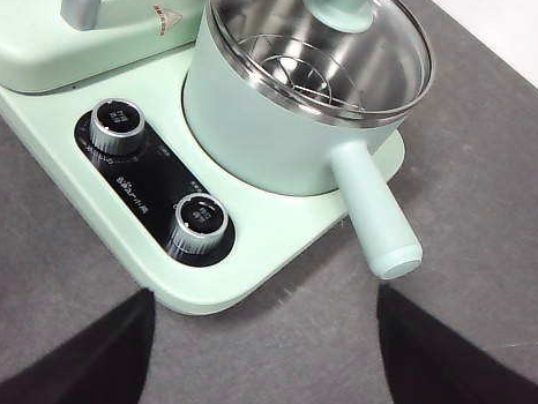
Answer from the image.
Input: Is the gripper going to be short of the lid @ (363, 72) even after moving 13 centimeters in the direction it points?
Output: yep
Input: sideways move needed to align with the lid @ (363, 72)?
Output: 0.075 meters to the right
